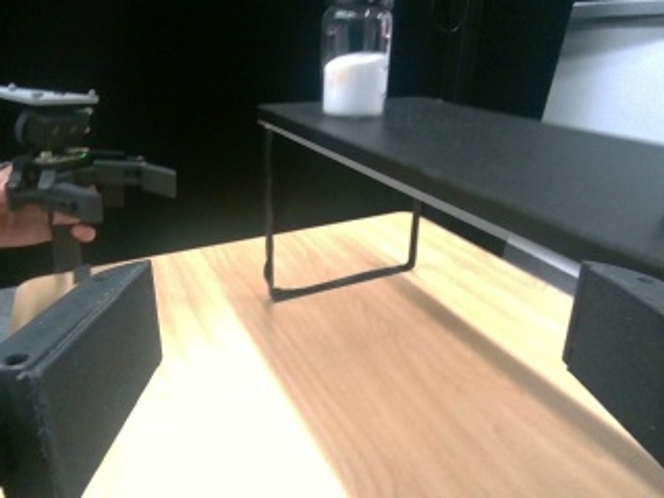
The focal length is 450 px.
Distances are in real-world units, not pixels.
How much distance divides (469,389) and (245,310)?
0.26m

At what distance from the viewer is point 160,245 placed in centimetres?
139.9

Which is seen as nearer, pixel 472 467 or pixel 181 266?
pixel 472 467

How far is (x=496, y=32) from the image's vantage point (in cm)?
152.7

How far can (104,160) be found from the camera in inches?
18.22

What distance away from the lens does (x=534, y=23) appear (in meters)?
1.43

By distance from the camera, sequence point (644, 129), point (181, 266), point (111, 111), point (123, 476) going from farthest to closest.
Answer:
point (644, 129)
point (111, 111)
point (181, 266)
point (123, 476)

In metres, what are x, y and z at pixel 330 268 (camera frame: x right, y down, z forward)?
(-0.002, 0.028, 0.637)

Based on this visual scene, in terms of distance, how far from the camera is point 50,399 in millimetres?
60

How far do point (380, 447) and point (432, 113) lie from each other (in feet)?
1.11

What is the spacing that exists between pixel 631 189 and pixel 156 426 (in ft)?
1.22

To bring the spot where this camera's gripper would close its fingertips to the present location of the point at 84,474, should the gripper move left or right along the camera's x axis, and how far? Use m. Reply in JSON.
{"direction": "left", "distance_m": 0.044}

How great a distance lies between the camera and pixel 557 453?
14.01 inches

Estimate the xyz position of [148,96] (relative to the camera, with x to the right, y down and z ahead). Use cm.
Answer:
(-51.2, -42.5, 124.0)

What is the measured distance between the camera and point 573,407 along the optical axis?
1.321ft

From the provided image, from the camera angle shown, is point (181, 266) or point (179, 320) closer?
point (179, 320)

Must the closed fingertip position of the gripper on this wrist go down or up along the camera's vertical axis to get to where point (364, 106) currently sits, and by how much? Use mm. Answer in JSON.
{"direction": "up", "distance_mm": 147}

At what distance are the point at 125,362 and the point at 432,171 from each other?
0.738 ft

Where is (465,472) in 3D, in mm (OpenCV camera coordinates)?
(99, 166, 337)

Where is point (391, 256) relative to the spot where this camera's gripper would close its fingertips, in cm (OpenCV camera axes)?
(8.2, 0.4, 56.8)

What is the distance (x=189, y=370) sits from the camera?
16.94 inches

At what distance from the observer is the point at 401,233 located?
2.502 ft

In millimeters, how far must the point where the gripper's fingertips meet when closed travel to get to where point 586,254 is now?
123

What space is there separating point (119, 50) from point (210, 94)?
0.26m

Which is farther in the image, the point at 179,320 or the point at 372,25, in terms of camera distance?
the point at 179,320

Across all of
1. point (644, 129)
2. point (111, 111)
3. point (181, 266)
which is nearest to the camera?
point (181, 266)
